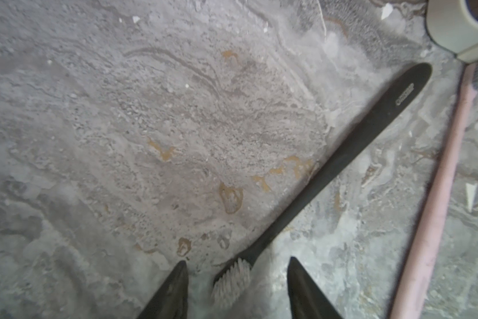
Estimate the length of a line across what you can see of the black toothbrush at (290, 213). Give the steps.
Physical size ≈ 18.2 cm
Endpoints: (214, 300), (425, 62)
Size in the image = √((425 - 214)² + (300 - 62)²) = 318 px
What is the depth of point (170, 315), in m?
0.068
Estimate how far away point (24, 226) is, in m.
0.088
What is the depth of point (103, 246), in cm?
9.3
